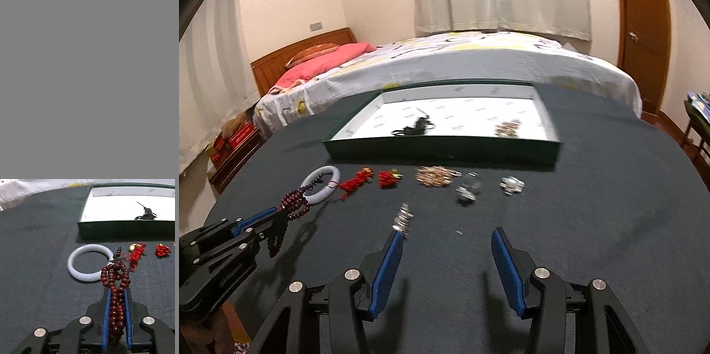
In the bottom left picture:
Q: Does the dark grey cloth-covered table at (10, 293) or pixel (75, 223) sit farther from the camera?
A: pixel (75, 223)
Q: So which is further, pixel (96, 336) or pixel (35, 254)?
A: pixel (35, 254)
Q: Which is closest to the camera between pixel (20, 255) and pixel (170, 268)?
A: pixel (170, 268)
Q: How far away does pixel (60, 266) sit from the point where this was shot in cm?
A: roughly 22.5 cm
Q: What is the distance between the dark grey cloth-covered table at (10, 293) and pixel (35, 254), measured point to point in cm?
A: roughly 8.3 cm
